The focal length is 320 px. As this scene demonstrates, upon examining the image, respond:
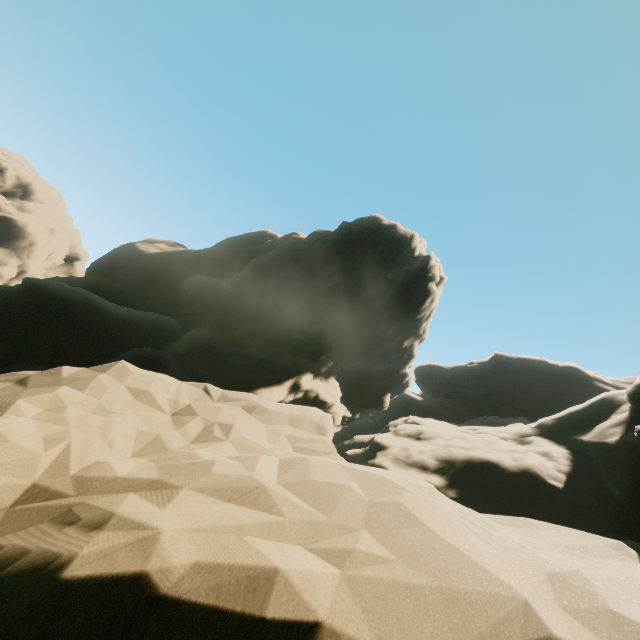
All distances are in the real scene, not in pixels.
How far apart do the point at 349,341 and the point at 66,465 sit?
1230 inches

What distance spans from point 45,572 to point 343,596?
173 cm

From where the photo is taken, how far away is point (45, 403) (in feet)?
10.9

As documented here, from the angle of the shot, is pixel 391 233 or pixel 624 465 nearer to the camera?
pixel 624 465

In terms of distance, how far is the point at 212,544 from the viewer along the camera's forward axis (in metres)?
2.09

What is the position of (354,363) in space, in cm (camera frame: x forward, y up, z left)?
(3831, -521, -413)

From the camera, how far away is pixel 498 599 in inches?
79.5

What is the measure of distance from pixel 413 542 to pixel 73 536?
2.35 meters

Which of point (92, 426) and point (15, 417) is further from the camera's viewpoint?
point (92, 426)

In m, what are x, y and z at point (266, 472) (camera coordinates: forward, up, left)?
(3.05, -1.45, 0.51)

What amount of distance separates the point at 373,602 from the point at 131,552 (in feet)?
4.88

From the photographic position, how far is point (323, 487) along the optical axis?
9.57ft

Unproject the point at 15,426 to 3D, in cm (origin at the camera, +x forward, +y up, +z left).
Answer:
(281, -94, 268)

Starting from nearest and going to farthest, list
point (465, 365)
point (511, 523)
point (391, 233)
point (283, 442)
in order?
point (511, 523) < point (283, 442) < point (391, 233) < point (465, 365)

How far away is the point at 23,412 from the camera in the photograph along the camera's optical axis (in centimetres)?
308

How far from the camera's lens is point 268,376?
23.1 meters

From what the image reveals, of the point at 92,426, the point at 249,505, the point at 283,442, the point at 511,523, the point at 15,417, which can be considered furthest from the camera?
the point at 283,442

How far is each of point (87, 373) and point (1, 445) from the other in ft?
4.96

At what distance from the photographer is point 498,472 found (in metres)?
22.6

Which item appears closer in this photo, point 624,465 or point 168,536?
point 168,536

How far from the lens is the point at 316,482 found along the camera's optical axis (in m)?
2.98

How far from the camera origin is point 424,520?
2.67 meters

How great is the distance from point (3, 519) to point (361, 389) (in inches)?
1479
